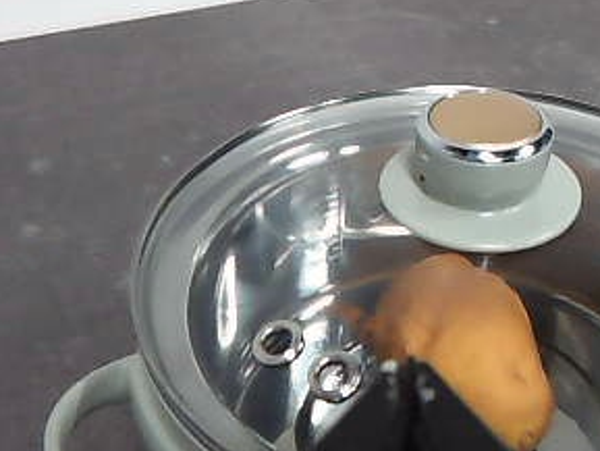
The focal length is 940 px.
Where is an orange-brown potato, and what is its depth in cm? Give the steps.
Pixel: (449, 312)
Edge pixels: (390, 283), (554, 397)
Size in the image = sqrt((554 - 390)^2 + (397 - 283)^2) = 200 px
Actual size: about 8.3 cm
Depth = focal length * actual size / size in the image = 940 * 8.3 / 200 = 39.0 cm
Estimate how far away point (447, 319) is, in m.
0.359
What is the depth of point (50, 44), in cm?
76.2
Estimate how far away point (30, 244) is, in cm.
55.7
